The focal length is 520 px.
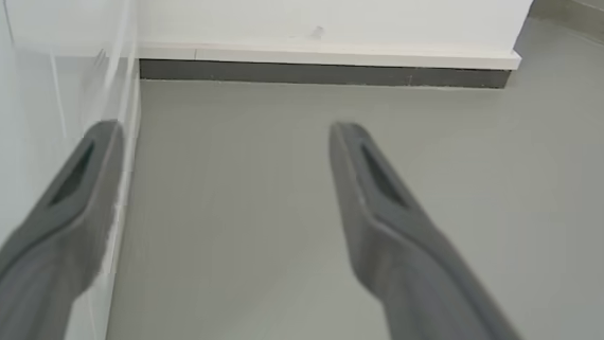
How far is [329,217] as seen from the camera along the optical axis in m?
0.75

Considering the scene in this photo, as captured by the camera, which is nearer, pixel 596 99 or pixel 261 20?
pixel 261 20

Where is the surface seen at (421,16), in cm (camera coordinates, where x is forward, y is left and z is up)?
(93.2, -20.7, 27.1)

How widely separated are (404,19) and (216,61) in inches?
13.40

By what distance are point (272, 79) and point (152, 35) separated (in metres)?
0.24

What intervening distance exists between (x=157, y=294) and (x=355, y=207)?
1.888 ft

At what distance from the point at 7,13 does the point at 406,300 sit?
0.701 feet

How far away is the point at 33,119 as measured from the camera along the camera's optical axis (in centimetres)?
25.9

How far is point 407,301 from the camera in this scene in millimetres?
82

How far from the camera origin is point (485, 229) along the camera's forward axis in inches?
30.61

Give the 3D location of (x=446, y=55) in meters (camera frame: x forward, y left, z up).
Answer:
(0.981, -0.259, 0.211)

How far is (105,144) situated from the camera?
0.317 ft

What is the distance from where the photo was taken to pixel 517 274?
2.384 feet

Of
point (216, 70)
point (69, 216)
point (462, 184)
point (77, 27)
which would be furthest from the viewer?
point (216, 70)

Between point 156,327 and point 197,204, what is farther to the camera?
point 197,204

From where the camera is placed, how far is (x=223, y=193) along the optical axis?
758mm

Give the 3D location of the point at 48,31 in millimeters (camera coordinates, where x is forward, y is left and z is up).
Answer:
(276, 145, 79)

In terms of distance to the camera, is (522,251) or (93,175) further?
(522,251)

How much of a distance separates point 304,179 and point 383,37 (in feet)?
1.07

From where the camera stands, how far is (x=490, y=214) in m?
0.80

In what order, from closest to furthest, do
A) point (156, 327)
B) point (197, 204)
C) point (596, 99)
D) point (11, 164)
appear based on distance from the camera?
point (11, 164) → point (156, 327) → point (197, 204) → point (596, 99)

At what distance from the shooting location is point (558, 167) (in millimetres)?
900

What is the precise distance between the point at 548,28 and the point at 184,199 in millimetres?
992
